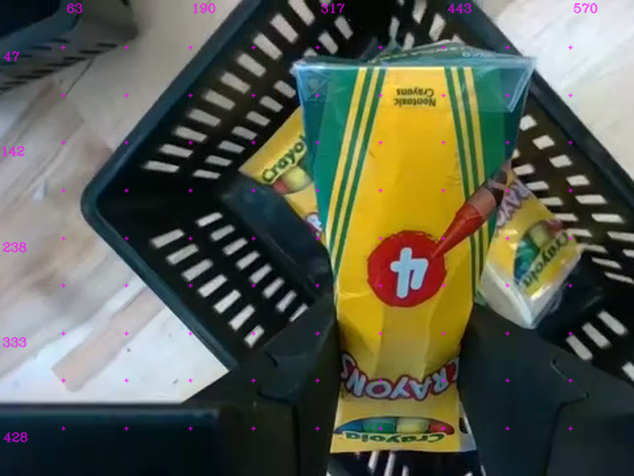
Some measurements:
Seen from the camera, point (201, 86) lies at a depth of 11.7 cm.
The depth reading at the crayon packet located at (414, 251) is 7.5 cm.
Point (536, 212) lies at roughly 13.3 cm from the camera.
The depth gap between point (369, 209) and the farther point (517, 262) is 5.7 cm.
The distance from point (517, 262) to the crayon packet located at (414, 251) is 7.2 cm.
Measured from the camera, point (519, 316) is 13.3 cm away.
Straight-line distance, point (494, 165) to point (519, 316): 8.1 cm.
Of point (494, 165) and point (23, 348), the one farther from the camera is point (23, 348).
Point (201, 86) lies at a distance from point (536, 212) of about 10.8 cm.
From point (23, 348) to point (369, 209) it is 20.9 cm.
